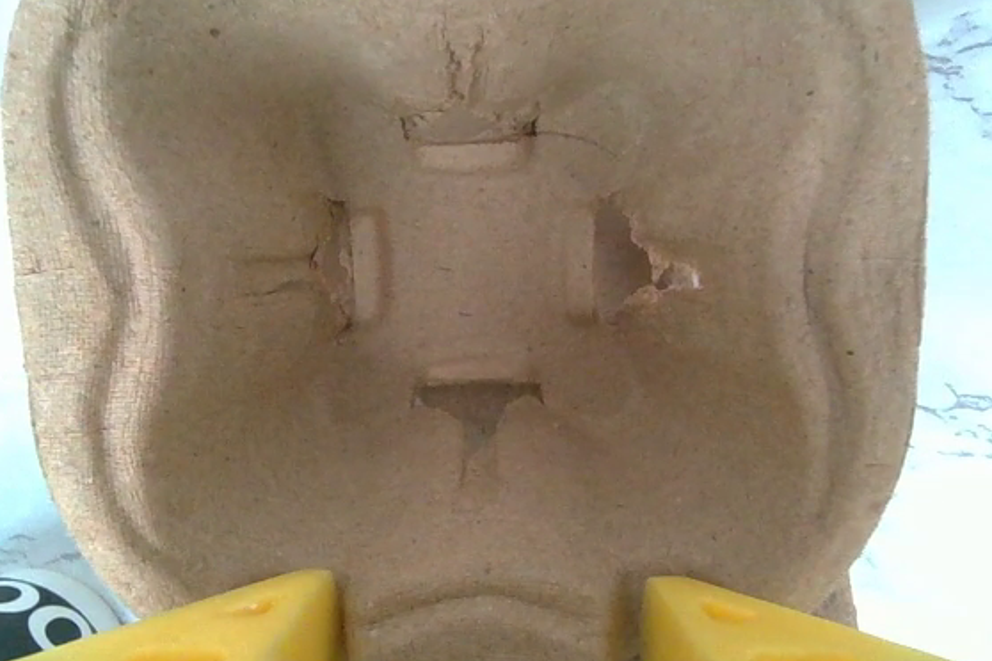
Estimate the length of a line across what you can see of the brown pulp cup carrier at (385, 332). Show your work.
Physical size: about 10.3 cm
Edge pixels: (24, 332), (918, 332)
Size in pixels = 918 - 24 = 894 px
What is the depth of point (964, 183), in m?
0.191
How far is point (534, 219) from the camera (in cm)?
12.7
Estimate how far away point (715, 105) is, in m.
0.094
